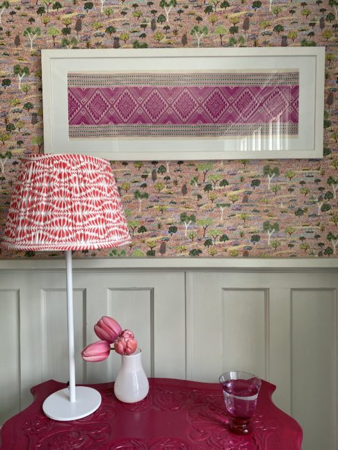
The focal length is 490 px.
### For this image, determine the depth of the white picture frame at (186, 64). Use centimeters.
144.9

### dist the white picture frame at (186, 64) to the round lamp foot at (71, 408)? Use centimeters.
100.8

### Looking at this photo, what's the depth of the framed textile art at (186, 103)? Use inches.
57.5

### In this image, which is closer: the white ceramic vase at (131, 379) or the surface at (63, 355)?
white ceramic vase at (131, 379)

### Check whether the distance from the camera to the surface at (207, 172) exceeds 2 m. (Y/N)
N

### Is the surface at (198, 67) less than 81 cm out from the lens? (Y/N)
N

